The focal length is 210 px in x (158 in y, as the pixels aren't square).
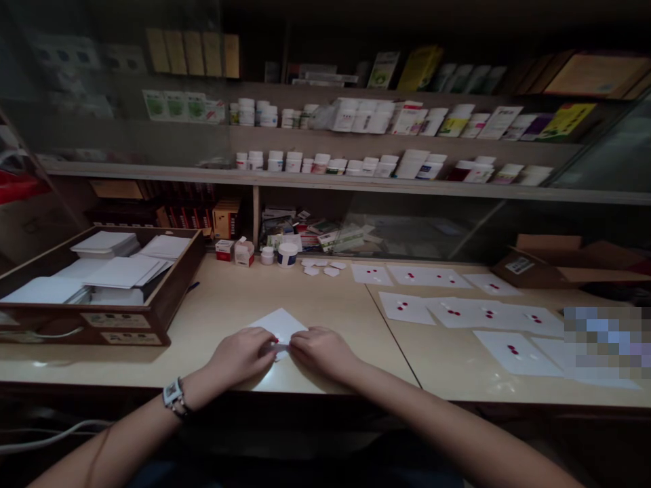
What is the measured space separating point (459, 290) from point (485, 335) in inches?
6.37

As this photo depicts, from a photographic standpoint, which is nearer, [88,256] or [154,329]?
[154,329]

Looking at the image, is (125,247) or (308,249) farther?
(308,249)

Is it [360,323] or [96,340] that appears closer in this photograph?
[96,340]

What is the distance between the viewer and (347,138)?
509 millimetres

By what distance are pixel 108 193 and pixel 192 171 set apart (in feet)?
1.12

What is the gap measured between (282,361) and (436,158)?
2.112 feet

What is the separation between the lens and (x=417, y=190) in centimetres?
57.3

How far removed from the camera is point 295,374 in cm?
35.8

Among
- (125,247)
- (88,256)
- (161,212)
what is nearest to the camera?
(88,256)

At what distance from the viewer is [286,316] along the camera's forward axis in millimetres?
452

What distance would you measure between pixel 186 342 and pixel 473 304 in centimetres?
66.5

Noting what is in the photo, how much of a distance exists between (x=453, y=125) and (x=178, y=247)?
2.475 ft

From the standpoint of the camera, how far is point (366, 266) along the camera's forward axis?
691 millimetres

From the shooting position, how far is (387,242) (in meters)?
0.82

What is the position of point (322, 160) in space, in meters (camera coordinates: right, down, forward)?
(-0.011, -0.258, 0.508)

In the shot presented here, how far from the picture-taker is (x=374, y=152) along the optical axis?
0.54 m

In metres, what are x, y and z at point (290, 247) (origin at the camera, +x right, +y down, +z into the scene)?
(-0.096, 0.013, 0.572)

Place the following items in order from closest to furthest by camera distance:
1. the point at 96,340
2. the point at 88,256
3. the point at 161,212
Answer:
the point at 96,340, the point at 88,256, the point at 161,212

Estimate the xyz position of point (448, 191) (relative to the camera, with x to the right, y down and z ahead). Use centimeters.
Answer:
(27.5, -16.3, 59.0)

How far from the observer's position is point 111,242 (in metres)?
0.42

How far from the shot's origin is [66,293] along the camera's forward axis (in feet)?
0.96

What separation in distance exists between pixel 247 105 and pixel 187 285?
0.56 meters
